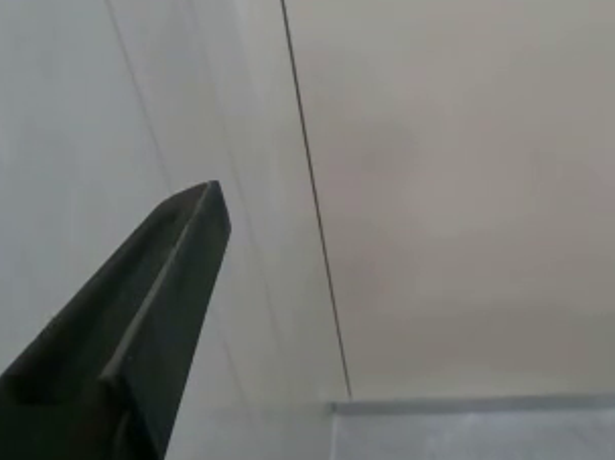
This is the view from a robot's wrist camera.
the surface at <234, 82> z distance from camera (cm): 48.0
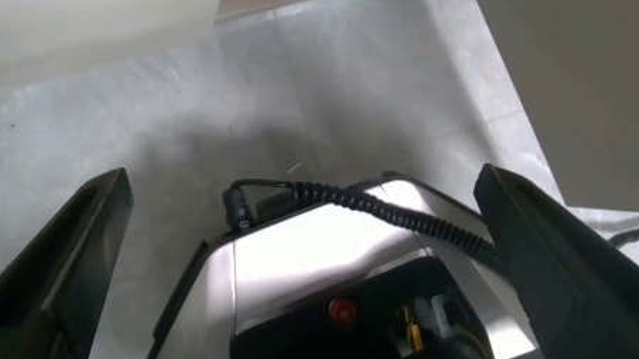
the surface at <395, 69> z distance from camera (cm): 75.8
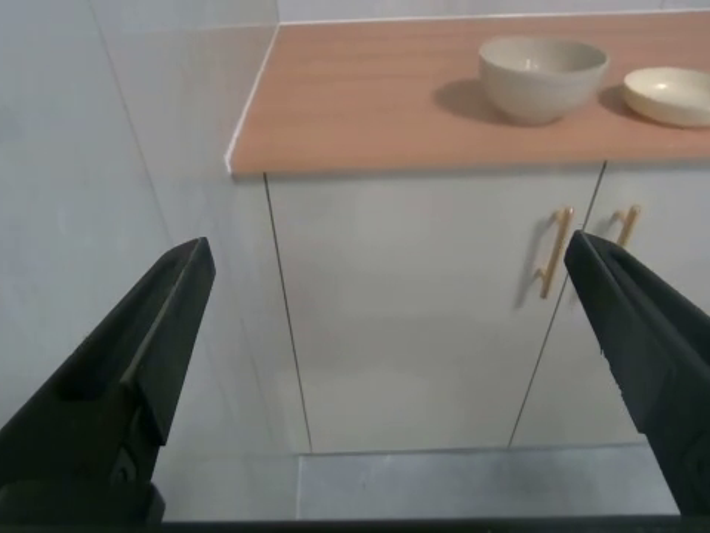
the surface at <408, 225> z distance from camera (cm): 57.7
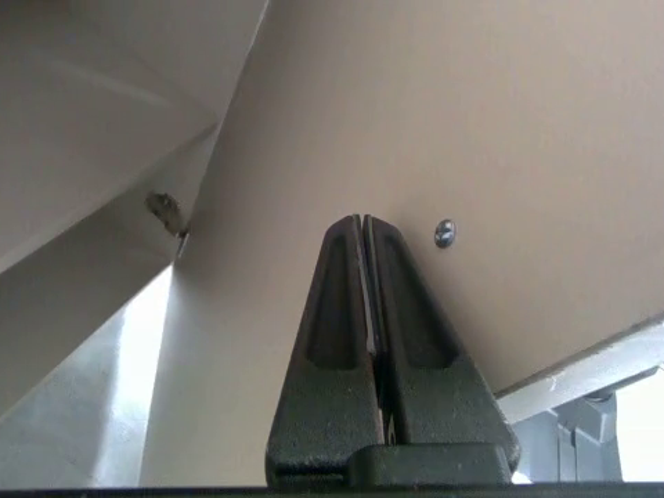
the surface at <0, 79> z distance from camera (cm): 37.5
